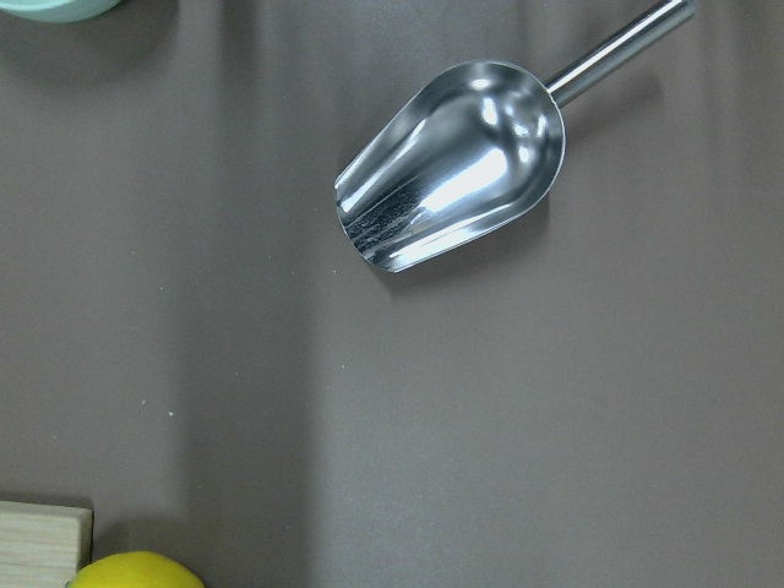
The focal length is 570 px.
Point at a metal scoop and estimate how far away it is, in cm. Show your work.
Position in the image: (469, 156)
Endpoints: (467, 62), (560, 163)
Size in the image = sqrt((560 - 467)^2 + (163 - 62)^2) = 137 px
Actual size: about 8.2 cm
Distance from the camera = focal length * actual size / size in the image = 570 * 8.2 / 137 = 34.1 cm
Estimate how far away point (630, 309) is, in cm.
37.3
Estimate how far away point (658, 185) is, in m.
0.37
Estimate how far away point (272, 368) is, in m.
0.38
